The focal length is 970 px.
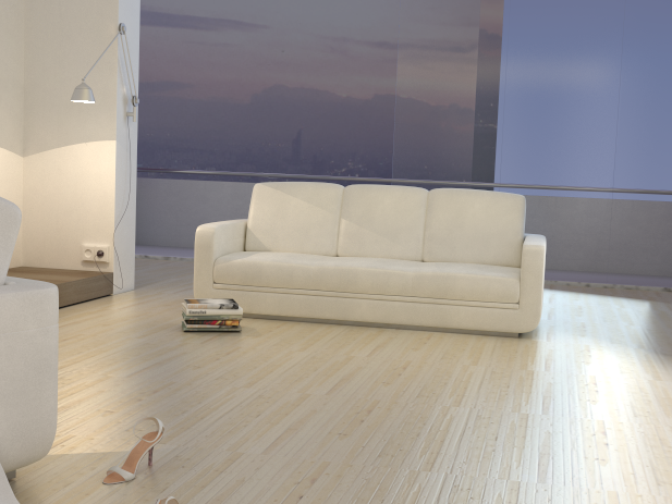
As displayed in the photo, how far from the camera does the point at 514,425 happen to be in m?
3.68

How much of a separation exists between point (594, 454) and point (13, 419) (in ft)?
6.27

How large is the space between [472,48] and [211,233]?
3.75 metres

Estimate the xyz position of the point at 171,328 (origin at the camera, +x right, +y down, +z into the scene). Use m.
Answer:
(-0.95, 0.44, 5.57)

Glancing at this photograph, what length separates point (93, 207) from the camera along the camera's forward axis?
269 inches

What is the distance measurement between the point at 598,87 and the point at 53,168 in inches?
185

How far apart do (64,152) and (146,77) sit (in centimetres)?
664

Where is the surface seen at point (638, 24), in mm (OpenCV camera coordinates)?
(2640, -1984, 8389)

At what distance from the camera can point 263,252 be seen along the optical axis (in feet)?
21.1

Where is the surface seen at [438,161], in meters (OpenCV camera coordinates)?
(0.94, -0.83, 8.86)

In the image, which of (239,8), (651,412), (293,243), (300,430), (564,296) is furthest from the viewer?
(239,8)

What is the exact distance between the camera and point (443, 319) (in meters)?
5.76

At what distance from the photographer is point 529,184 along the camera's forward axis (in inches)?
342

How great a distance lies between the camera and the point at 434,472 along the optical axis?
305 centimetres

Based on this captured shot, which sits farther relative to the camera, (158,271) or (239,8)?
(239,8)

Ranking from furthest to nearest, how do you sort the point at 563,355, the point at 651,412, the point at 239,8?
the point at 239,8, the point at 563,355, the point at 651,412

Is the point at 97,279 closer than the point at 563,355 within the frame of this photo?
No

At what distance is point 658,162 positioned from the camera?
843 centimetres

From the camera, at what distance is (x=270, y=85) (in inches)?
554

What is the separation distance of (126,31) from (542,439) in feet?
15.1

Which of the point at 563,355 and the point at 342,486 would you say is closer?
the point at 342,486

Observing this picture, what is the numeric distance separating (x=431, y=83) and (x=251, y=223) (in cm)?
299

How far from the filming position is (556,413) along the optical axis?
389 centimetres
